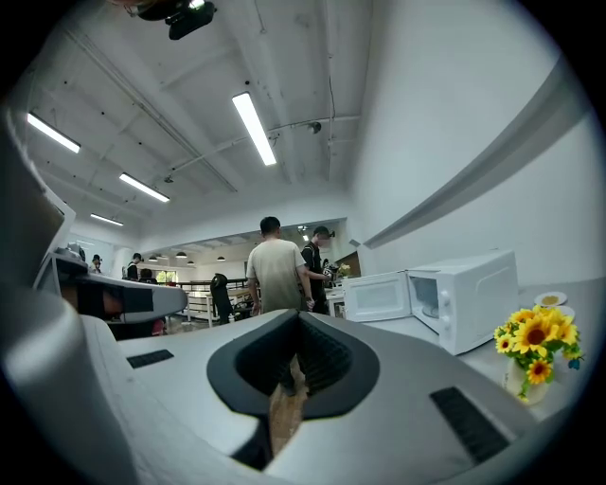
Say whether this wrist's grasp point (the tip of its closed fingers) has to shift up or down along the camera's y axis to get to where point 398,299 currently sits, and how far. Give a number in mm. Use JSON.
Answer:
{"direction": "down", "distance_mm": 266}

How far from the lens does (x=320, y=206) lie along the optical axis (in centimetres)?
333.3

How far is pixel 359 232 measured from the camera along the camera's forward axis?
307.6 centimetres

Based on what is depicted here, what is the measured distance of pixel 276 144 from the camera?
2.29m

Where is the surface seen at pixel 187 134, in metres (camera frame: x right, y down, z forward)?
(-1.981, -1.876, 1.783)

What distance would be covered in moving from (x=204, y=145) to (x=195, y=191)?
6.803 ft

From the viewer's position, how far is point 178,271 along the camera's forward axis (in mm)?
4856

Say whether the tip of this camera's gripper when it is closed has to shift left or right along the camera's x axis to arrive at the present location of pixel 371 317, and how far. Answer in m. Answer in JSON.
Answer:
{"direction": "right", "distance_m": 0.409}

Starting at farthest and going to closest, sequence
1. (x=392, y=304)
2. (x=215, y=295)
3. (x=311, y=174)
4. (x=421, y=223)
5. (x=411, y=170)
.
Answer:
(x=311, y=174) → (x=215, y=295) → (x=421, y=223) → (x=411, y=170) → (x=392, y=304)

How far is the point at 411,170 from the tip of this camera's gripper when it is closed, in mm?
1567

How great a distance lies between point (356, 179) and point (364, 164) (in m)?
0.52

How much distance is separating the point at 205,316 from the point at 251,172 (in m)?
3.70

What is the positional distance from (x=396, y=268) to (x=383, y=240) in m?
0.55

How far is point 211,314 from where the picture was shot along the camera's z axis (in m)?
2.61

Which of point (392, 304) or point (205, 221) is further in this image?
point (205, 221)

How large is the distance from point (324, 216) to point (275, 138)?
1930 millimetres

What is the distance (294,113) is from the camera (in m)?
1.67

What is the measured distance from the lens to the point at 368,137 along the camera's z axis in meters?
1.65

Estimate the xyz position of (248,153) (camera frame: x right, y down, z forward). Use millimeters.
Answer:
(-1064, -1805, 2605)

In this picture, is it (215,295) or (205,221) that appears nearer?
(215,295)

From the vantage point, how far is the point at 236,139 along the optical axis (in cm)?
218.2

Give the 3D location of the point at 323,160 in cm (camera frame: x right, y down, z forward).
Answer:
(52.3, -178.7, 290.9)

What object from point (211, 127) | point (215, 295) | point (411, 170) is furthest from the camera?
point (211, 127)

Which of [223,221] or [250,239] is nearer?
[223,221]

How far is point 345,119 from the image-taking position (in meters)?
1.70

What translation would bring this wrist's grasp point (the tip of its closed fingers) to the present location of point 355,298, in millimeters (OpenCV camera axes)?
(327, 282, 651)

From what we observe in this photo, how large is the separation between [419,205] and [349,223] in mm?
2103
